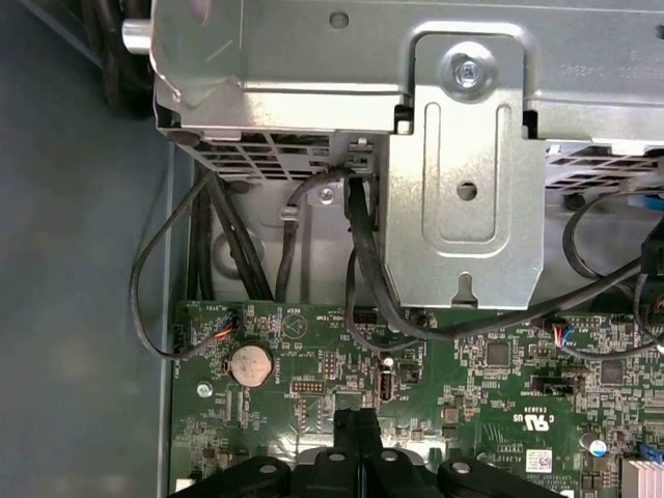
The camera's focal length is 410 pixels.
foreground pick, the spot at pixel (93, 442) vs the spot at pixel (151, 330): spot at pixel (93, 442)
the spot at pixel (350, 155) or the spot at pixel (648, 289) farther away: spot at pixel (648, 289)
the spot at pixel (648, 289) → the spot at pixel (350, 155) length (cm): 17.2
